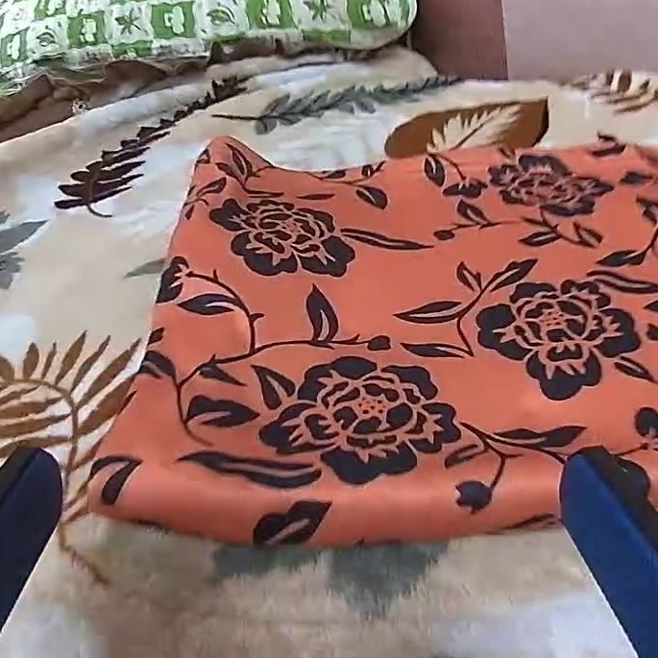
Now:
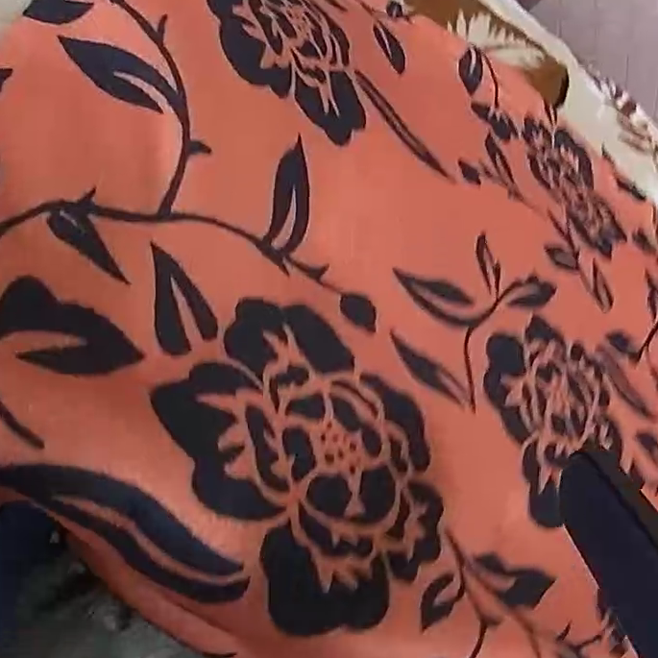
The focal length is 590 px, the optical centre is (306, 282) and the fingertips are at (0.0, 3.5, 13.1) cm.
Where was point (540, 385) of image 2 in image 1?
[531, 321]
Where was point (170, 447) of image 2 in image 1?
[263, 447]
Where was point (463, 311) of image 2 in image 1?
[452, 310]
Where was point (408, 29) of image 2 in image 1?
[382, 176]
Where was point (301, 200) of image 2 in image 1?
[328, 312]
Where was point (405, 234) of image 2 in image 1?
[399, 294]
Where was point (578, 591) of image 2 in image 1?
[611, 423]
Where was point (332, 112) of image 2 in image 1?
[330, 261]
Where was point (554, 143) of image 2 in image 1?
[523, 169]
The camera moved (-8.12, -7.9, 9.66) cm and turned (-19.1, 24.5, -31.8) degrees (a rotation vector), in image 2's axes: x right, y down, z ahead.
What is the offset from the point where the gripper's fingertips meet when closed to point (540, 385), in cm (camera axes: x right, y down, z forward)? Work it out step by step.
In image 1: (531, 321)
Lens distortion: large, but it mostly cancels out here
With the camera's turn undone = (531, 321) rotated by (19.1, -24.5, 31.8) degrees = (282, 172)
Disparity in x = 282 − 540 = -258 px
Pixels from centre = 282 − 306 = -24 px
Depth = (focal length × move right − pixels from centre × move ahead) ÷ disparity = (590 × (-8.12) − (-24) × 9.66) ÷ (-258) = (-4790.8 − (-231.84)) ÷ (-258) = -4558.96 ÷ (-258) = 17.7 cm
Right of the camera ≈ 7.5 cm
Down from the camera ≈ 3.3 cm
Offset = (right, down, depth) − fingertips = (7.5, 3.3, 17.7) − (0.0, 3.5, 13.1) = (7.5, -0.2, 4.6) cm
Would closing now pinch that exact spot? no
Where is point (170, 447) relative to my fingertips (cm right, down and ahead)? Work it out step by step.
In image 1: (263, 447)
Lens distortion: small
With the camera's turn undone = (263, 447) rotated by (19.1, -24.5, 31.8) degrees = (-39, 133)
Disparity in y = 133 − 447 = -314 px
Pixels from centre = 133 − 282 = -149 px
Depth = (focal length × move down − pixels from centre × move ahead) ÷ disparity = (590 × (-7.9) − (-149) × 9.66) ÷ (-314) = (-4661 − (-1439.34)) ÷ (-314) = -3221.66 ÷ (-314) = 10.3 cm
Right of the camera ≈ -2.5 cm
Down from the camera ≈ 3.0 cm
Offset = (right, down, depth) − fingertips = (-2.5, 3.0, 10.3) − (0.0, 3.5, 13.1) = (-2.5, -0.5, -2.8) cm
Would closing now pinch that exact spot? maybe
